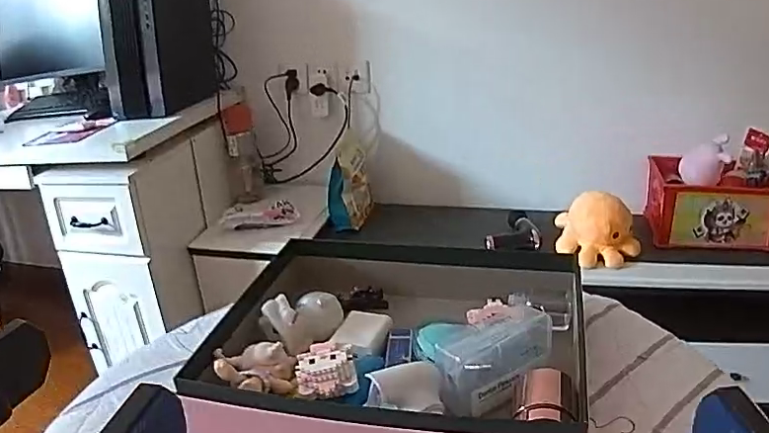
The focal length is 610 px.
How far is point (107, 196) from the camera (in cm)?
116.0
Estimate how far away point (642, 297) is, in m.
1.260
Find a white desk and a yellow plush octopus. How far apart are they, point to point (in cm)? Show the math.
White desk: at (52, 157), depth ≈ 115.1 cm
Yellow plush octopus: at (597, 225), depth ≈ 127.9 cm
Gap across the image ≈ 120.1 cm
Depth gap = 127.9 − 115.1 = 12.8 cm
Total distance = √(gap across the image² + depth gap²) = √(120.1² + 12.8²) = 120.8 cm
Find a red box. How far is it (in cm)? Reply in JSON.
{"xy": [716, 203], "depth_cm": 130.0}
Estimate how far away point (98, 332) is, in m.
1.335
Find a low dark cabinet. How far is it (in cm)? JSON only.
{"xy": [645, 260], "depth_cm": 129.6}
